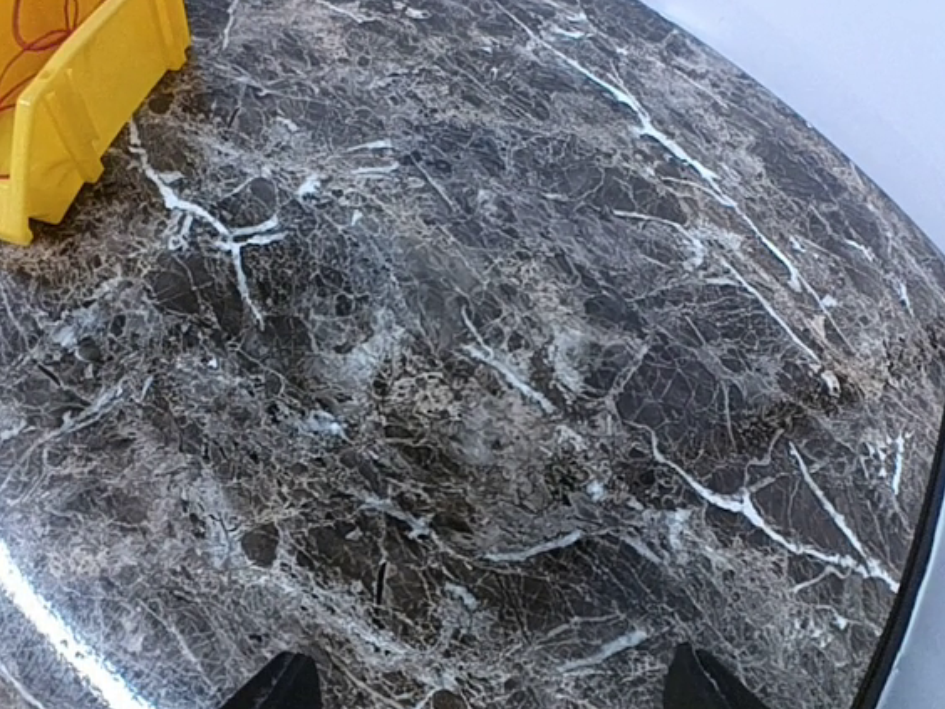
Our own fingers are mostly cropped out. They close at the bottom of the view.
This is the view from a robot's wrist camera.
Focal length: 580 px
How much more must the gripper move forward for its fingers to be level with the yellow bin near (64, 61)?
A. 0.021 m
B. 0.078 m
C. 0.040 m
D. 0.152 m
D
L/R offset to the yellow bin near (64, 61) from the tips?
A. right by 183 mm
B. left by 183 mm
B
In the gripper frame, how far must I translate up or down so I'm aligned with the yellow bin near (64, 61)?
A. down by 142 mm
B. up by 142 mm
B
